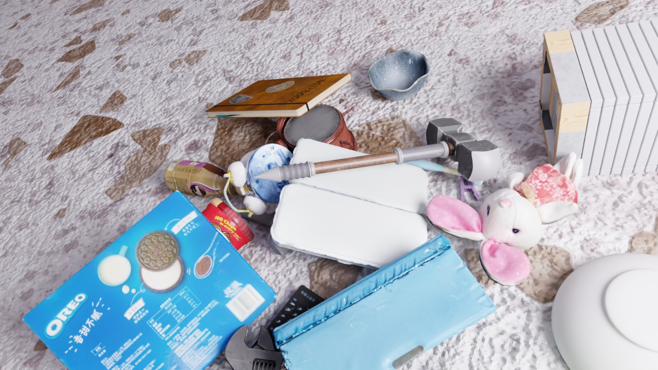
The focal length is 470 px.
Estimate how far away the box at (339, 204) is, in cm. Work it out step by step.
Endpoints: (280, 193), (427, 230)
True span ≈ 21.0 cm
Span in the image = sqrt((427 - 280)^2 + (230 - 193)^2) = 152 px
Distance = focal length * true span / span in the image = 470 * 21.0 / 152 = 64.9 cm
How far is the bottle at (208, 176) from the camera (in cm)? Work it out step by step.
Endpoints: (165, 183), (243, 193)
True span ≈ 13.5 cm
Span in the image = sqrt((243 - 165)^2 + (193 - 183)^2) = 79 px
Distance = focal length * true span / span in the image = 470 * 13.5 / 79 = 80.3 cm
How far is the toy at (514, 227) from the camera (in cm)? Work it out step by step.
Endpoints: (426, 214), (582, 165)
True span ≈ 20.6 cm
Span in the image = sqrt((582 - 426)^2 + (214 - 165)^2) = 164 px
Distance = focal length * true span / span in the image = 470 * 20.6 / 164 = 59.0 cm
